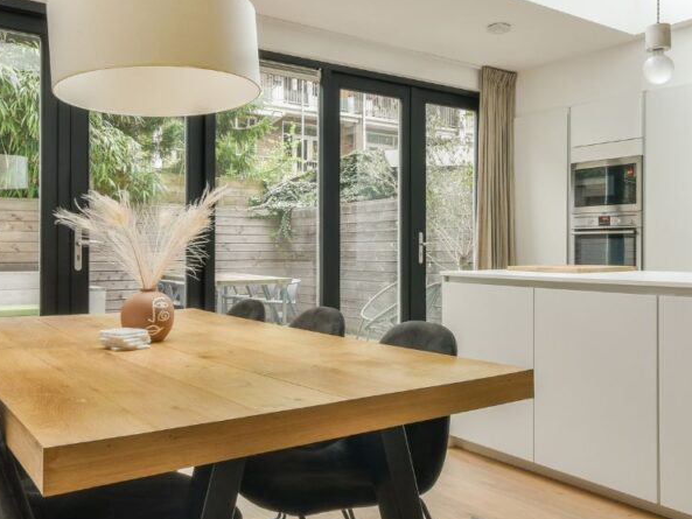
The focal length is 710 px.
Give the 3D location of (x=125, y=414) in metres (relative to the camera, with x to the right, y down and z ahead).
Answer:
(-0.34, 0.24, 1.11)

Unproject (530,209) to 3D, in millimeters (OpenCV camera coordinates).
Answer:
(1433, -387, 5470)

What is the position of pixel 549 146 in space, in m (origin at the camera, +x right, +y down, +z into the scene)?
(1.54, -0.85, 5.33)

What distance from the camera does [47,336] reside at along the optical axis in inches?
86.2

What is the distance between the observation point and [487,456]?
3279 mm

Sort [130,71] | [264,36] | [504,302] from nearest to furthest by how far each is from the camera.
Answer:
[130,71] → [504,302] → [264,36]

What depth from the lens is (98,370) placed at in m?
1.56

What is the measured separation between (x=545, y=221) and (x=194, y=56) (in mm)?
4167

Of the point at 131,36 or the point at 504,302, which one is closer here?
the point at 131,36

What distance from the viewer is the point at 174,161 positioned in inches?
164

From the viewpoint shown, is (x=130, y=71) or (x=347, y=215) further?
(x=347, y=215)

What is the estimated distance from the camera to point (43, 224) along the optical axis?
369cm

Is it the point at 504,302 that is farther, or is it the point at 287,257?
the point at 287,257

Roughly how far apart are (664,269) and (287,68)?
2.77 m

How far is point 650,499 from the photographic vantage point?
2517 millimetres

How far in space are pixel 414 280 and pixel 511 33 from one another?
183 centimetres

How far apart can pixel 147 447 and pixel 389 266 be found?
14.0 feet

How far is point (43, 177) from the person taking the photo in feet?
12.1

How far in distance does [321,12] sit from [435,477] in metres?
3.26

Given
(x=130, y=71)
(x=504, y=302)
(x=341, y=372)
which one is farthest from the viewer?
(x=504, y=302)

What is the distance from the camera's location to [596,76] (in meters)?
5.02

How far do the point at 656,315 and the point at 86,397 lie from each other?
78.3 inches

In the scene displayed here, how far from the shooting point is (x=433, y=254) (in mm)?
5352
